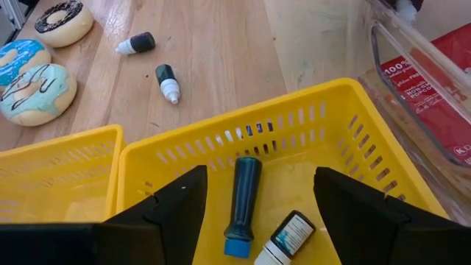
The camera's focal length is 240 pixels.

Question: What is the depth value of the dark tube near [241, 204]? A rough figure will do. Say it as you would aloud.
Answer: sixteen centimetres

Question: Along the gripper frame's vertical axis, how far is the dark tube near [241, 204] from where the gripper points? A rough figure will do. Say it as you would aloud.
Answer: down: four centimetres

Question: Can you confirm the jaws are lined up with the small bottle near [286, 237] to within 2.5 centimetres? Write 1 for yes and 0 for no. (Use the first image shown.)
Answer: 0

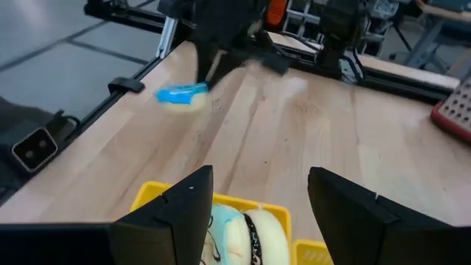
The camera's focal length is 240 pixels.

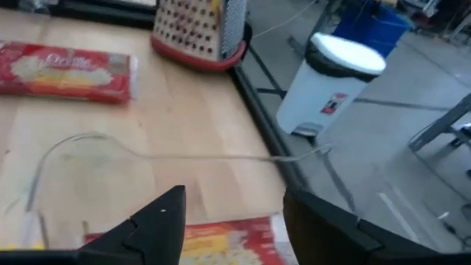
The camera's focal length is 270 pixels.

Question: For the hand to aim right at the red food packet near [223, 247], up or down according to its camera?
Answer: down

